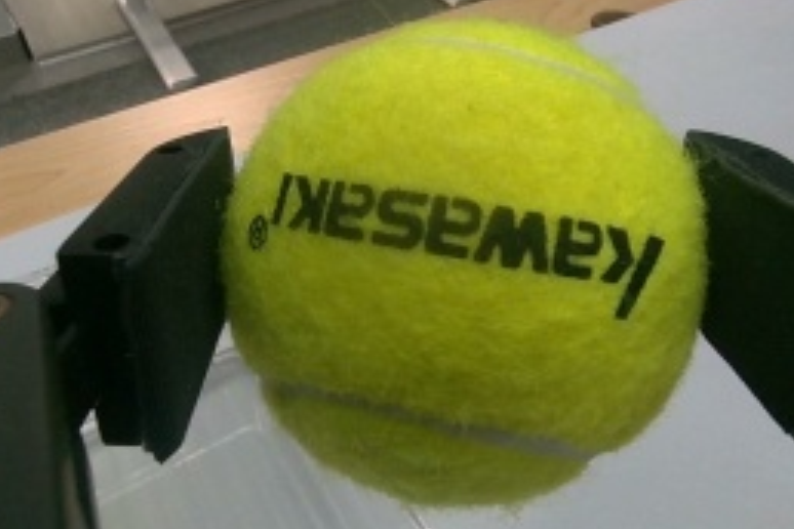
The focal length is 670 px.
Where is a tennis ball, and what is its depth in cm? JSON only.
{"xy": [463, 241], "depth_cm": 8.1}
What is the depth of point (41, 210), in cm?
35.4
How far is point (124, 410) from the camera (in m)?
0.08
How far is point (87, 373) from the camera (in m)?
0.08
